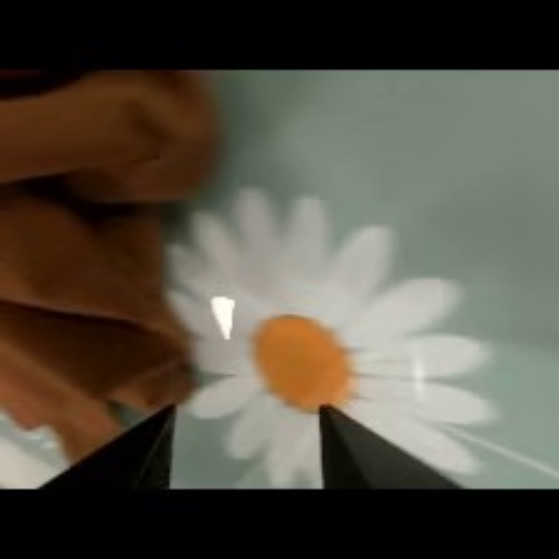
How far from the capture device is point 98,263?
186mm

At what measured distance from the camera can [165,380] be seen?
0.734 ft

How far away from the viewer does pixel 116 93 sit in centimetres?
14.1

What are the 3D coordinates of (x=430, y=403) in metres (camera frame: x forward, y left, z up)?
(0.185, -0.061, -0.030)

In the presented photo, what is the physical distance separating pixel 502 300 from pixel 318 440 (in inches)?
3.57

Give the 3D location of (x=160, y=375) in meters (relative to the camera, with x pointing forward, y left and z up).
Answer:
(0.221, 0.032, -0.025)

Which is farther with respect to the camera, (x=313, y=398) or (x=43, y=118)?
(x=313, y=398)

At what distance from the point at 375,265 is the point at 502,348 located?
1.69 inches

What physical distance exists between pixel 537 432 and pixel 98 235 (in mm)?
148

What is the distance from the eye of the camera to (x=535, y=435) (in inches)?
6.72

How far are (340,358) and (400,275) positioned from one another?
0.04 m

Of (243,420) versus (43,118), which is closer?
(43,118)

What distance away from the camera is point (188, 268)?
21.3 centimetres

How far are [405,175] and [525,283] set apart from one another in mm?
43

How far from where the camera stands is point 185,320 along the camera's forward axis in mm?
226

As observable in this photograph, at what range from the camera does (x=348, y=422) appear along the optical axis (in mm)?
177

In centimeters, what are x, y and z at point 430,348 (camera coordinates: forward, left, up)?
(17.6, -5.8, -1.2)

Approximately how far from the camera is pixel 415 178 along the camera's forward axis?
15.5 cm

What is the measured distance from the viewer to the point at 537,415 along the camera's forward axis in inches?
6.58

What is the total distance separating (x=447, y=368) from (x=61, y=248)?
0.408ft

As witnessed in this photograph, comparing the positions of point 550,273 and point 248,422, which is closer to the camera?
point 550,273
